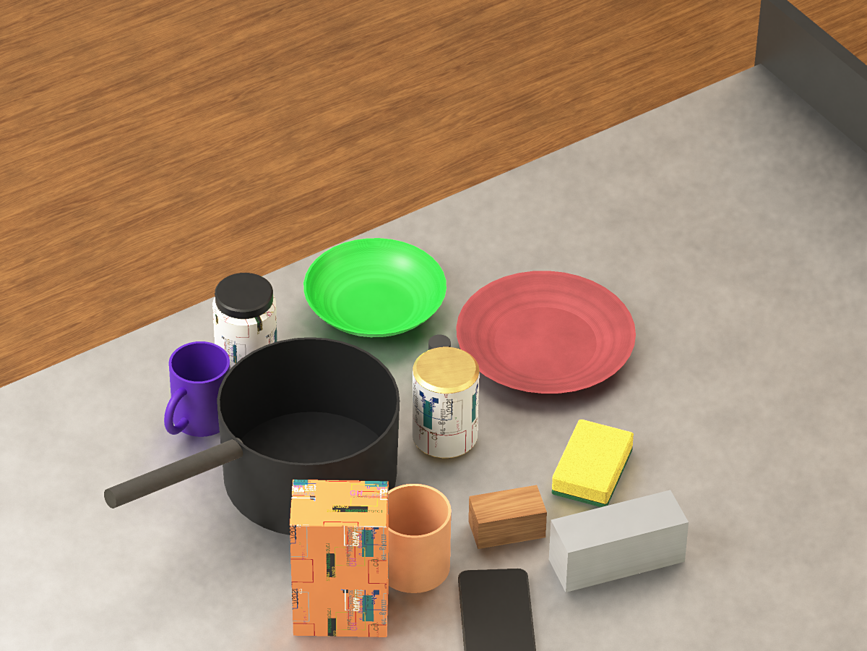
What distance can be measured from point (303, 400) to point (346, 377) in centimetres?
6.6

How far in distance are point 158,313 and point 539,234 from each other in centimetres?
121.5

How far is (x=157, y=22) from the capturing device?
17.677ft

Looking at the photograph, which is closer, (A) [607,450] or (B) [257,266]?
(A) [607,450]

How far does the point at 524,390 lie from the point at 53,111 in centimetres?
187.6

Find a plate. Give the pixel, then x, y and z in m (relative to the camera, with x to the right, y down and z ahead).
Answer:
(546, 331), at (0.133, 0.007, 3.639)

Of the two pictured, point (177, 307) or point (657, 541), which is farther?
point (177, 307)

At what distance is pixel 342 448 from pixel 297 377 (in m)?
0.095

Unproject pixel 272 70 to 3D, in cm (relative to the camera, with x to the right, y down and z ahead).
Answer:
(-27.5, -43.5, 529.4)

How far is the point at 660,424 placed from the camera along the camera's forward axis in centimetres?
353.4

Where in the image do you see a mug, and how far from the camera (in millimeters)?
(195, 388), 3460 millimeters

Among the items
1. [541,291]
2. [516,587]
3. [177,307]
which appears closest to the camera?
[516,587]

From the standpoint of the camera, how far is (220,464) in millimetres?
3332

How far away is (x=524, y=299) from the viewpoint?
3672 millimetres

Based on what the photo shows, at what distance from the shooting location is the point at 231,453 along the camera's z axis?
333.6cm

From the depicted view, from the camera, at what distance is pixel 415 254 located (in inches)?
145.62

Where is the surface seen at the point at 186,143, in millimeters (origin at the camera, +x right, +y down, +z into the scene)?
(-411, -302, 5149)

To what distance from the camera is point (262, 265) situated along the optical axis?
194.12 inches

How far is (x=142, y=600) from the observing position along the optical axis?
332.9 cm
